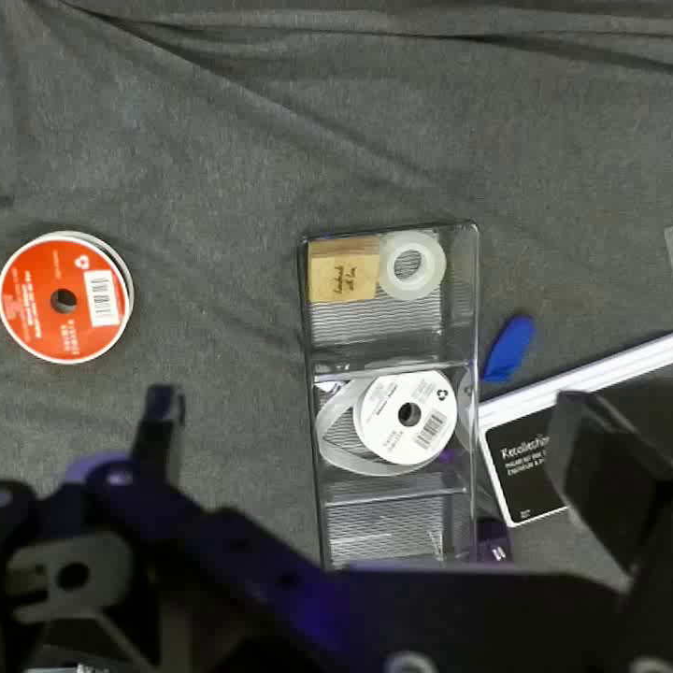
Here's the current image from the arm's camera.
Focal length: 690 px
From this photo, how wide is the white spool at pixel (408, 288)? Approximately 0.053 m.
